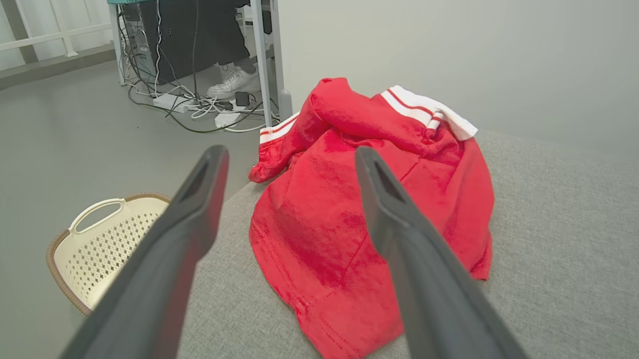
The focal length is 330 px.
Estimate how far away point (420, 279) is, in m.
0.065
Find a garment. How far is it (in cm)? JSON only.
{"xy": [337, 217], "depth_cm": 25.4}
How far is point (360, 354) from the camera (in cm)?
20.0
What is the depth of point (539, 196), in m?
0.312
